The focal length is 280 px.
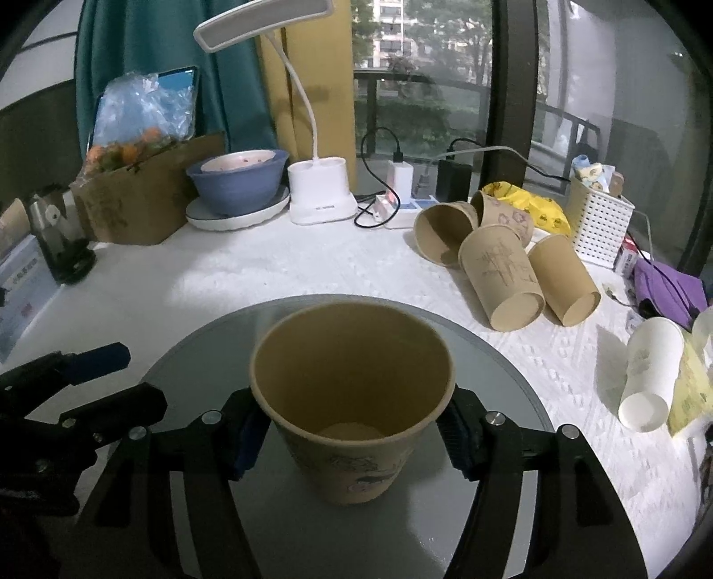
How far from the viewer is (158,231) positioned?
341 mm

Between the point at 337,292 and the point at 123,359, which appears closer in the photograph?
the point at 123,359

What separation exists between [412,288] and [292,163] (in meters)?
0.305

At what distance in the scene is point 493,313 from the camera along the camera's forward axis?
208mm

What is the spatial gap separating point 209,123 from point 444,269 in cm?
51.4

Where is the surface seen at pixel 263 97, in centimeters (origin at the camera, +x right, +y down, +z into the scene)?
(-14.7, -32.0, 35.2)

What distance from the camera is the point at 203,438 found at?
64 mm

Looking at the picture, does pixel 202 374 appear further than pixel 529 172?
No

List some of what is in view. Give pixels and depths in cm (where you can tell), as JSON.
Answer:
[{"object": "round grey glass plate", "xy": [204, 351]}, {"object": "cardboard box", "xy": [146, 195], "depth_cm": 29.6}, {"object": "white cup", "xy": [646, 374]}, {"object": "white basket", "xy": [596, 218]}, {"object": "brown paper cup", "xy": [352, 401], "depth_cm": 14.0}]

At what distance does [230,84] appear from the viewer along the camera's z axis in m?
0.337

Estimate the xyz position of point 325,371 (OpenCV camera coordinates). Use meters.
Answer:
(-0.013, 0.038, 0.128)

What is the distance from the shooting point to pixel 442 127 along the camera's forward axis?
1.495ft

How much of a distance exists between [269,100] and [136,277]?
33.9cm

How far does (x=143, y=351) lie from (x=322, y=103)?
39.9 cm

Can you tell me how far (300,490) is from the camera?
12.4 centimetres

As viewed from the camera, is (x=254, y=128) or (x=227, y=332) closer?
(x=227, y=332)

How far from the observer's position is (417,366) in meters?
0.112

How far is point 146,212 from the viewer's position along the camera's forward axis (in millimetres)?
305
